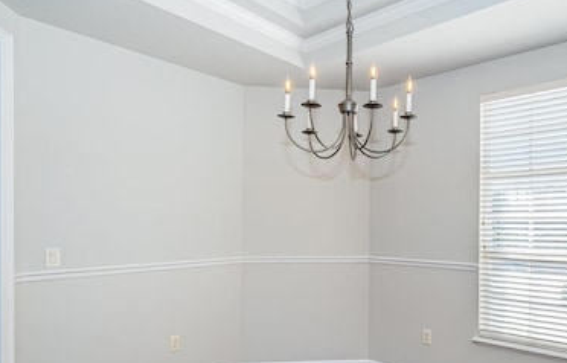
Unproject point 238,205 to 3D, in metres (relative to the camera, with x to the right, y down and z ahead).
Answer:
(-0.36, 0.22, 4.02)

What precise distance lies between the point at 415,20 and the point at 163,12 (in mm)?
1466

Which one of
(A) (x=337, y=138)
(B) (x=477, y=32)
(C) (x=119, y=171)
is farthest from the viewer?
(A) (x=337, y=138)

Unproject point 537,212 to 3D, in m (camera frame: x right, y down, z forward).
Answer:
(1.74, 0.21, 2.85)

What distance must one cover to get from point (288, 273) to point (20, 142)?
6.94 feet

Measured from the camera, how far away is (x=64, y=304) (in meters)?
3.05

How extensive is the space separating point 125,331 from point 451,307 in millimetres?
2410

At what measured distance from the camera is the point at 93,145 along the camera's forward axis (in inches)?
129

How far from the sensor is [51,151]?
3078 mm

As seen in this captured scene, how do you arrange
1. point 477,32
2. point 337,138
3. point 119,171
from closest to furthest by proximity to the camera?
point 477,32, point 119,171, point 337,138

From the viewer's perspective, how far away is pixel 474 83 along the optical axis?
3289 mm

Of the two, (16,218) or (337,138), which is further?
(337,138)

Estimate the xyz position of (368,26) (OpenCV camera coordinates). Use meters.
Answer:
(0.58, -1.00, 3.04)

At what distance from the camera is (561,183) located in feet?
8.95

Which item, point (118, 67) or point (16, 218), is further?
point (118, 67)

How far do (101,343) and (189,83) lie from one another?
202cm

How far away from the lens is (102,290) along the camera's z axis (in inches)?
127

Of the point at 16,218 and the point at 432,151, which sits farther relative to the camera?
the point at 432,151

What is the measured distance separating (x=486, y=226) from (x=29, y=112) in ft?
10.0

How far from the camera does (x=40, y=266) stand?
298 cm

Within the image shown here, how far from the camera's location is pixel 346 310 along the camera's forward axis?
3927mm

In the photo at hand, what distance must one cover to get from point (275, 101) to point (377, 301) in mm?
1965

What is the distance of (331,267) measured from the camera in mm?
3959
